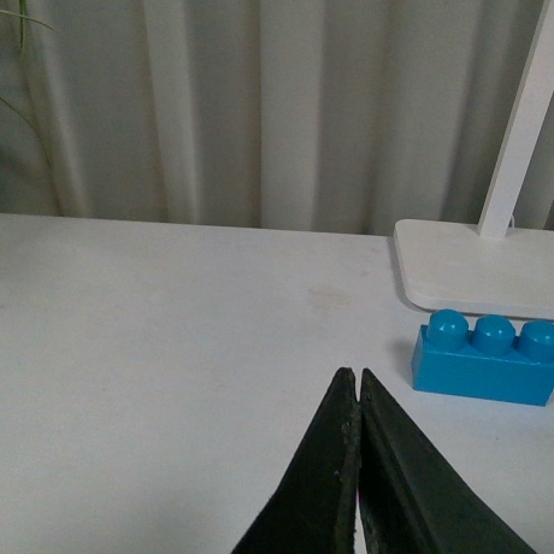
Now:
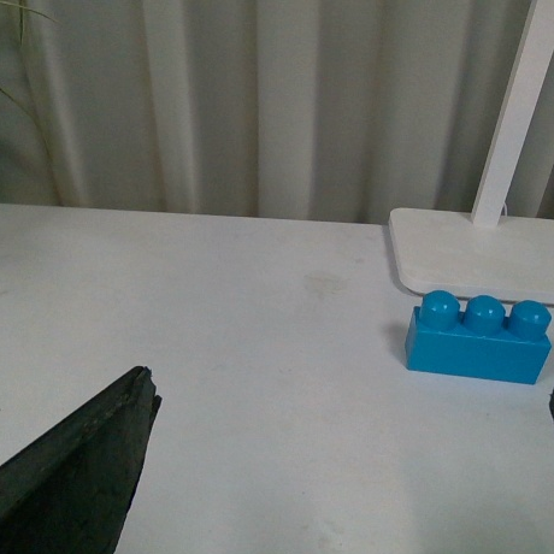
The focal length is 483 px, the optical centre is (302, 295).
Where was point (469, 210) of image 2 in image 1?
[475, 221]
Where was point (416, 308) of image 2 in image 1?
[422, 327]
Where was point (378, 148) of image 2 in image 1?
[383, 158]
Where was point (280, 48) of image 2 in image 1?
[283, 57]
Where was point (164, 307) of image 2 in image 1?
[164, 323]
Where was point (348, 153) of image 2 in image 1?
[353, 163]
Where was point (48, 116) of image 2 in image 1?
[49, 125]
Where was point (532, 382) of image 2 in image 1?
[543, 404]
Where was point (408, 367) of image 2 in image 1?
[415, 388]
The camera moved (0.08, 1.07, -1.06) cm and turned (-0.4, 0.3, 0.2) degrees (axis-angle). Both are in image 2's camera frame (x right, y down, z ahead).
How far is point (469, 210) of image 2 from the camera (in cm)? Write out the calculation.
Same point in image 1: (475, 221)
Lens distortion: small
With the camera's turn undone = (475, 221) rotated by (0.4, -0.3, -0.2) degrees = (472, 217)
Parallax in y = 217 - 210 = 7 px, too small to triangulate
Estimated depth ≈ 63.3 cm
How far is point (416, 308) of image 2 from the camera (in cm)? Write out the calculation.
Same point in image 1: (422, 327)
Lens distortion: small
With the camera's turn undone = (422, 327) rotated by (0.4, -0.3, -0.2) degrees = (419, 323)
Parallax in y = 323 - 308 = 15 px
Pixels from centre = 323 - 295 = 28 px
Depth = (focal length × move down - pixels from centre × move ahead) / parallax = (483 × 1.07 - 28 × (-1.06)) / 15 = (516.81 - (-29.68)) / 15 = 546.49 / 15 = 36.4 cm
